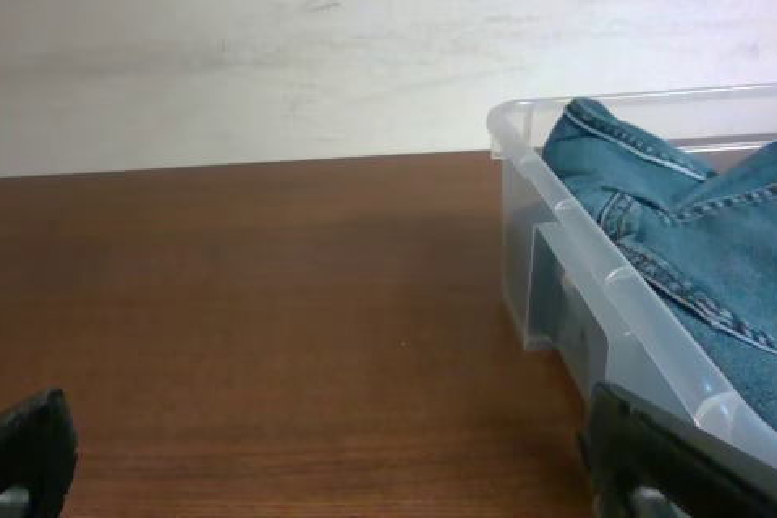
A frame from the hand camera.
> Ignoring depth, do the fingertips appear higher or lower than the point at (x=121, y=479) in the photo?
higher
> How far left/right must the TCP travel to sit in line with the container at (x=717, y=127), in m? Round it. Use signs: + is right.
+0.25
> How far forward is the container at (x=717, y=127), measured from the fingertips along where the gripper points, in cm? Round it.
26
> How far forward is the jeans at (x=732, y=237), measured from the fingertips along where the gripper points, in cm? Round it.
17
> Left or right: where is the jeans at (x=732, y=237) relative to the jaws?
right
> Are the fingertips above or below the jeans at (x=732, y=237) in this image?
below
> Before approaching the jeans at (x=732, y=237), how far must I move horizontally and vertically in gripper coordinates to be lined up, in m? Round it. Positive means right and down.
(+0.20, +0.05)
